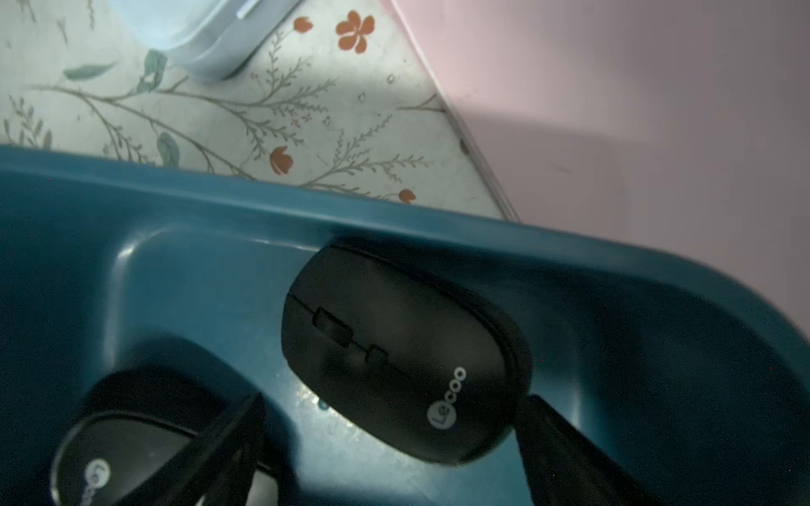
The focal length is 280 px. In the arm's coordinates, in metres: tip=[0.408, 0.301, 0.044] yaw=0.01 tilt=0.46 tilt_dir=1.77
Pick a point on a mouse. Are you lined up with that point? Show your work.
Mouse: at (403, 351)
Spot straight below the gripper: (395, 403)
Offset right in the image ≈ 0.003 m
Offset up in the image ≈ 0.017 m
Image right, in the arm's axes = (cos(yaw), sin(yaw)) = (cos(0.01), sin(0.01)) = (1.000, 0.010)
Image up, in the arm's axes = (-sin(yaw), cos(yaw)) = (-0.010, 1.000)
Move = offset right * image right + offset up * image up = 0.003 * (1.000, 0.010) + 0.017 * (-0.010, 1.000) = (0.003, 0.017) m
Goal = tip + move = (0.408, 0.301) + (0.003, 0.017) = (0.411, 0.318) m
Distance to move = sqrt(0.003^2 + 0.017^2) = 0.017 m
Lined up (within 0.02 m)? 0.017 < 0.02, so yes
